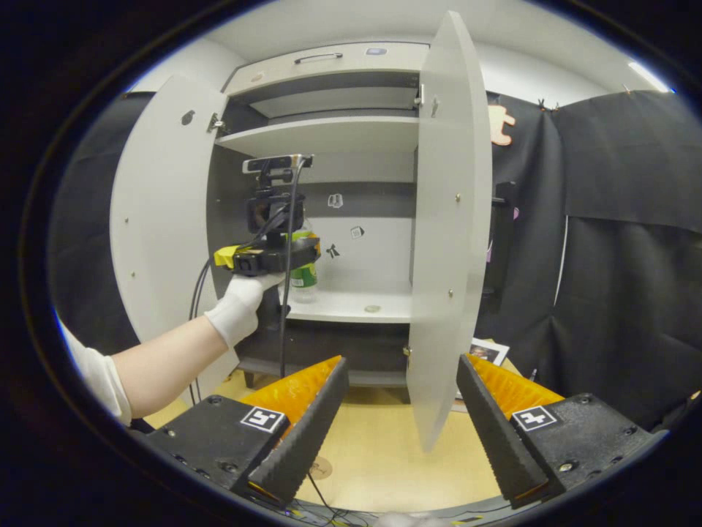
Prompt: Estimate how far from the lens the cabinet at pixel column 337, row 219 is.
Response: around 70.4 centimeters

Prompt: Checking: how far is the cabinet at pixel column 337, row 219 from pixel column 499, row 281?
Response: around 57.2 centimeters

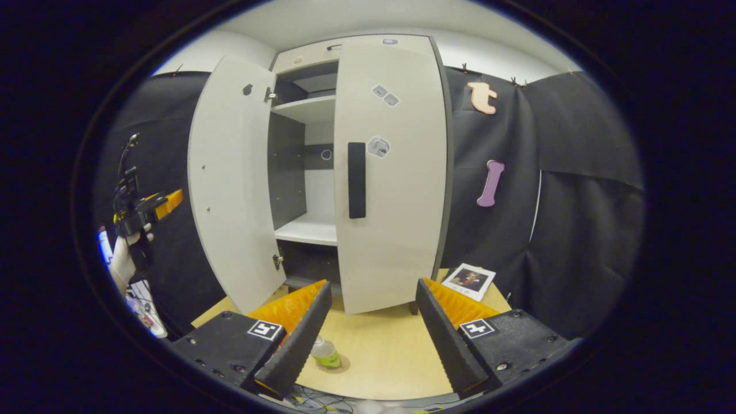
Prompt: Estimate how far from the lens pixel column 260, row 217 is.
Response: around 44.3 centimeters

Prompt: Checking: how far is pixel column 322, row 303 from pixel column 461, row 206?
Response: around 97.3 centimeters

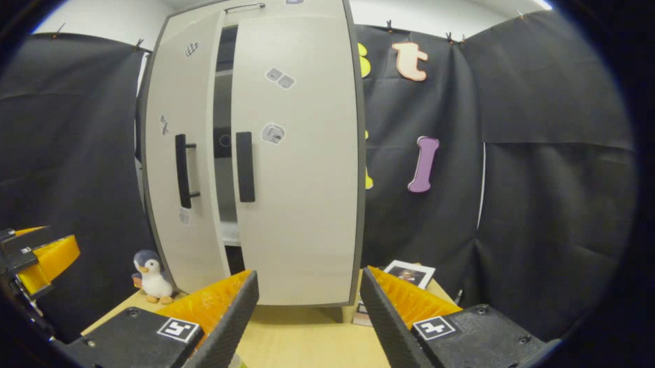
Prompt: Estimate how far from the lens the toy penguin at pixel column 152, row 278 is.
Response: around 49.2 centimeters

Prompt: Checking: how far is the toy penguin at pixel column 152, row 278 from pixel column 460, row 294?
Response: around 162.6 centimeters

